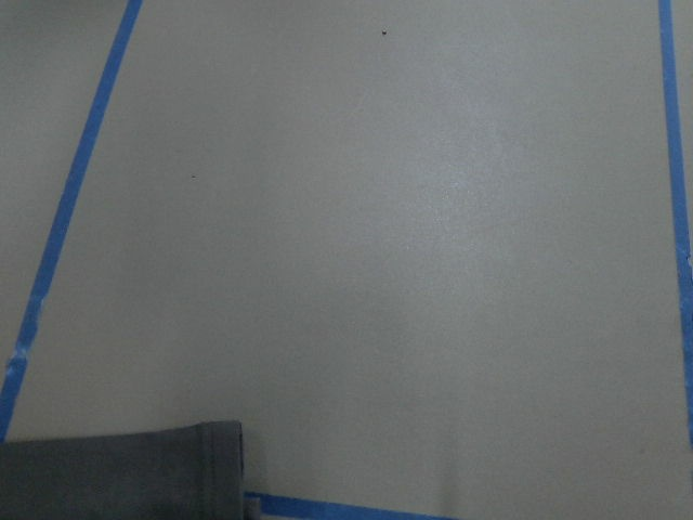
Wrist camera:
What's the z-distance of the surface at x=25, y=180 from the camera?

32.3 cm from the camera.

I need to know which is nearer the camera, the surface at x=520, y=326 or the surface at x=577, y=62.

That would be the surface at x=520, y=326.

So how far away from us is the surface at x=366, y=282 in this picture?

It's about 31.3 cm away.

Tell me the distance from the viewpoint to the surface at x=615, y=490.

The surface at x=615, y=490 sits about 28.2 cm away.

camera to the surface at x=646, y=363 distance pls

Its depth is about 30.6 cm.

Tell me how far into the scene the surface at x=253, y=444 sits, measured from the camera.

Roughly 28.0 cm.

